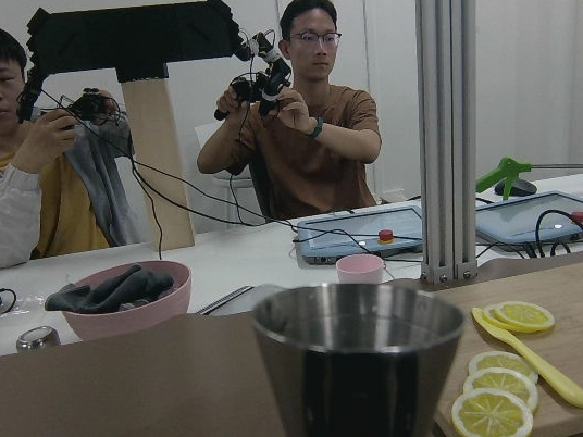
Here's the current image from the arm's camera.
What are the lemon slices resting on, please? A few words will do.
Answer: A wooden cutting board.
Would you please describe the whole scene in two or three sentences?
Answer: Two people sit behind a white table, holding black handheld devices with cables attached. In the foreground there is a shiny metal cup, with lemon slices and a yellow utensil on a board to the right. A pink bowl holding dark grey fabric is on the left, and a metal post stands towards the right.
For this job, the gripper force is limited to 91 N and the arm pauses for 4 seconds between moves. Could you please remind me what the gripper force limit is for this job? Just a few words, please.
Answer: 91 N.
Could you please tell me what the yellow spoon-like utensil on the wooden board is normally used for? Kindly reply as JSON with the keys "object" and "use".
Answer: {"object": "yellow spoon-like utensil", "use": "scooping, stirring or serving food"}
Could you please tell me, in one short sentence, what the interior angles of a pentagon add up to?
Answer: The interior angles of a pentagon add up to 540 degrees.
How far is the pink cup at (360,267) to the aluminium post at (448,117)?
Answer: Roughly 31.9 cm
